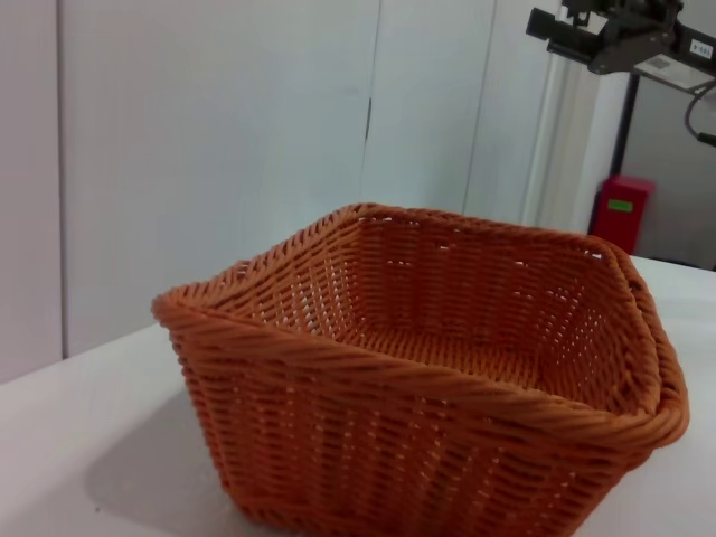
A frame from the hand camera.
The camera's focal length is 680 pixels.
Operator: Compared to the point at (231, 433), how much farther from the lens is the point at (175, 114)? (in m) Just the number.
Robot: 0.188
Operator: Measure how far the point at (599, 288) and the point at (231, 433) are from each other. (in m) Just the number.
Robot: 0.265
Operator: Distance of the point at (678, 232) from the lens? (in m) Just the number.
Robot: 2.606
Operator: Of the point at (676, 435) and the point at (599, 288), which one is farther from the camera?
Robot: point at (599, 288)
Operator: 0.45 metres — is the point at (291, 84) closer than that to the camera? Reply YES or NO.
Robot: NO.
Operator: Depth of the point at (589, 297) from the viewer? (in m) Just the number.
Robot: 0.440
